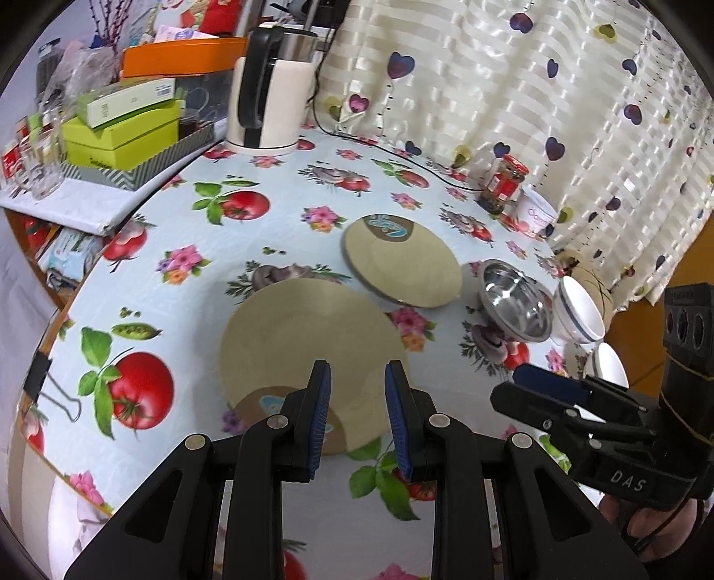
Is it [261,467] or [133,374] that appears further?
[133,374]

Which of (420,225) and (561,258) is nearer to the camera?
(420,225)

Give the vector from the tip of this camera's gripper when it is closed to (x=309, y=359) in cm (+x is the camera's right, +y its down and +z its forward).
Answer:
(-3.7, 1.4, 8.7)

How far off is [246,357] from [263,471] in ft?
0.477

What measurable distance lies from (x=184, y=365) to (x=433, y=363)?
0.226m

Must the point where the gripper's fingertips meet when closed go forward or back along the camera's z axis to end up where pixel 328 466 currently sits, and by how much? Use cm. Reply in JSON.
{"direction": "forward", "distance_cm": 4.5}

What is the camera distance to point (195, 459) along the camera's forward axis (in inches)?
2.37

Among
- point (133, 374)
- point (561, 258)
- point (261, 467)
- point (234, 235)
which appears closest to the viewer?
point (261, 467)

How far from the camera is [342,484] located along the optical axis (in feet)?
0.554

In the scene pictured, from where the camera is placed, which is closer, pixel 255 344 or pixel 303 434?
pixel 303 434

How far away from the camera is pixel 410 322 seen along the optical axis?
10.99 inches

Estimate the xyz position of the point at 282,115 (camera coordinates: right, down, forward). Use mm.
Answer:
(-119, -304, 368)

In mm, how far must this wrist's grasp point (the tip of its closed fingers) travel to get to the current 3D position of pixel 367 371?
98

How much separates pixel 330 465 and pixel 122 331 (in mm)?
213

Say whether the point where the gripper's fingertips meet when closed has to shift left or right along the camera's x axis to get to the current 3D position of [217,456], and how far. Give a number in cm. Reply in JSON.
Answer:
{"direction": "left", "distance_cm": 4.3}

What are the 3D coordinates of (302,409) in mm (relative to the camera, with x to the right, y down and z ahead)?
(-18, 38, 89)

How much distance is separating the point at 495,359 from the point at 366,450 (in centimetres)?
18.4

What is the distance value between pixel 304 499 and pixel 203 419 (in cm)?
9.4

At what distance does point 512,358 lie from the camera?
11.41 inches

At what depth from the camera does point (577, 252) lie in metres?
0.668

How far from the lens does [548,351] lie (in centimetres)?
31.8

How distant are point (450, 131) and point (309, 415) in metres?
0.674

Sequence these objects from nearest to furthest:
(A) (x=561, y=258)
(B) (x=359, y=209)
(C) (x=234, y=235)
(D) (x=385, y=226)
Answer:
(C) (x=234, y=235)
(D) (x=385, y=226)
(B) (x=359, y=209)
(A) (x=561, y=258)

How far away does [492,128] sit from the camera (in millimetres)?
489

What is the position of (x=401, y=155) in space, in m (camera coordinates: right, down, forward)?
(0.111, -0.341, 0.581)

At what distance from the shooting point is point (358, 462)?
0.600 feet

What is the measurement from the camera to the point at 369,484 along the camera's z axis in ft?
0.569
